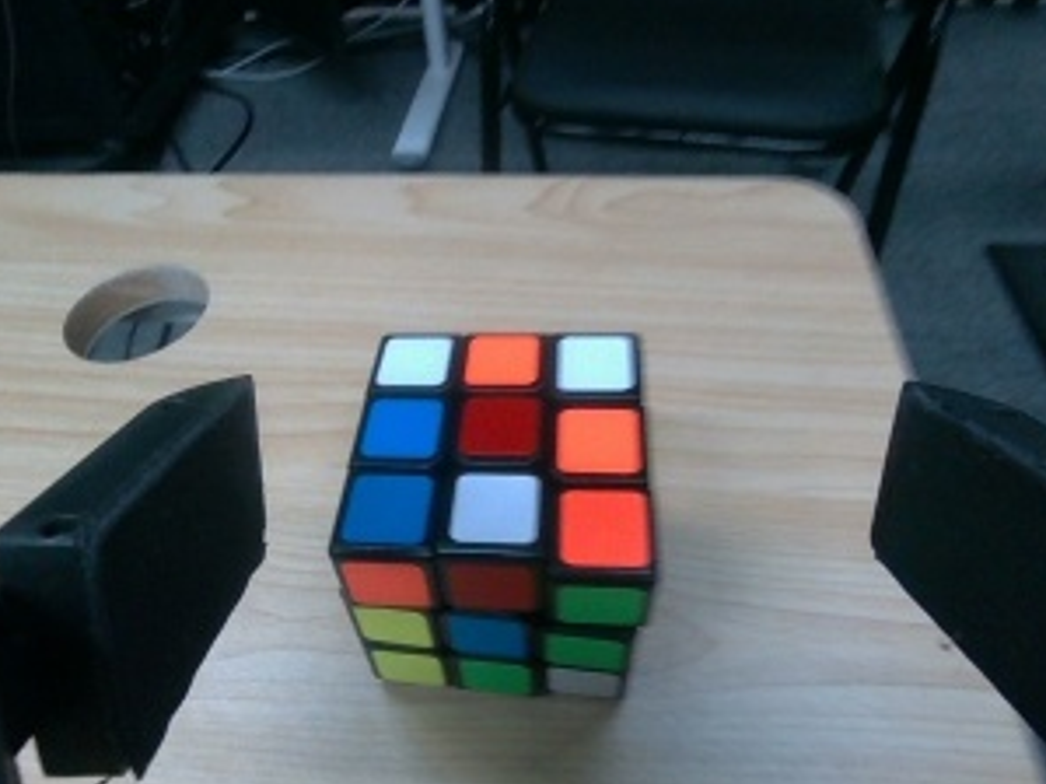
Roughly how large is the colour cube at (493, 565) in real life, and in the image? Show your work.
Actual span ≈ 7.6 cm
Endpoints: (493, 334), (493, 691)
Span in the image = 691 - 334 = 357 px
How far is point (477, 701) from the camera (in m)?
0.166
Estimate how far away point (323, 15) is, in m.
1.452
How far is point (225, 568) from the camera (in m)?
0.085
